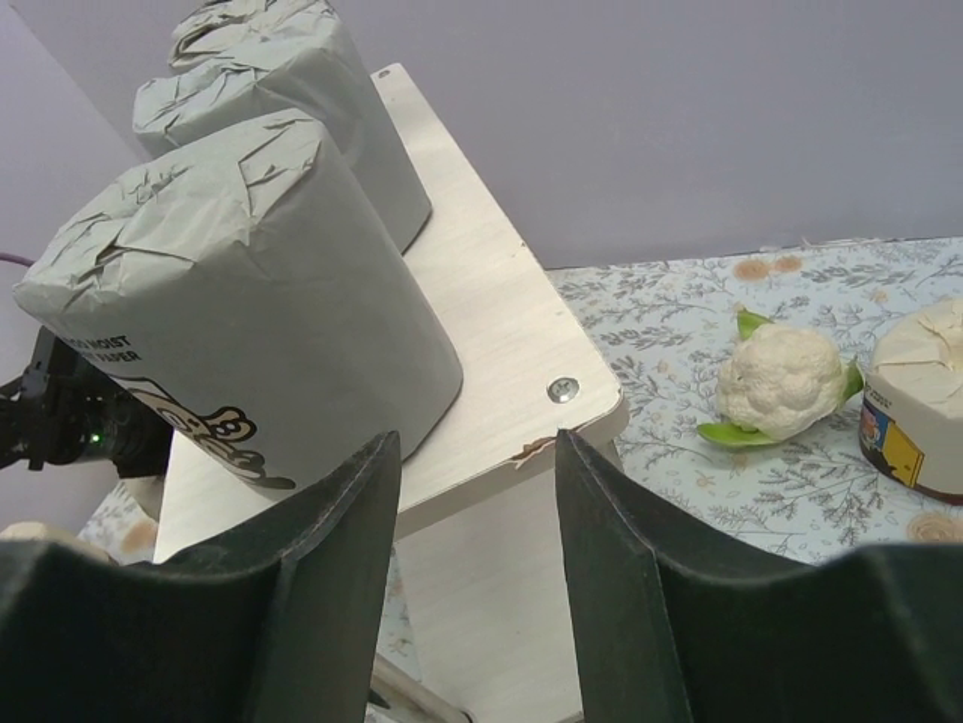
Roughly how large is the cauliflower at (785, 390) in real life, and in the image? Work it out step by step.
Real size ≈ 10.7 cm
Edges: (767, 443), (808, 328)
Size in pixels = √((808 - 767)² + (443 - 328)²) = 122 px
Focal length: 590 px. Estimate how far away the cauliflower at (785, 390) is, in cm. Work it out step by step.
Distance = focal length · real size / size in pixels = 590 · 10.7 / 122 = 51.7 cm
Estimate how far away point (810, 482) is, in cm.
51.5
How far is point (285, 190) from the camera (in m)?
0.155
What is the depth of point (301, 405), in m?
0.183
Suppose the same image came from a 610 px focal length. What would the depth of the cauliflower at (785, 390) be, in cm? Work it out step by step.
Distance = focal length · real size / size in pixels = 610 · 10.7 / 122 = 53.5 cm
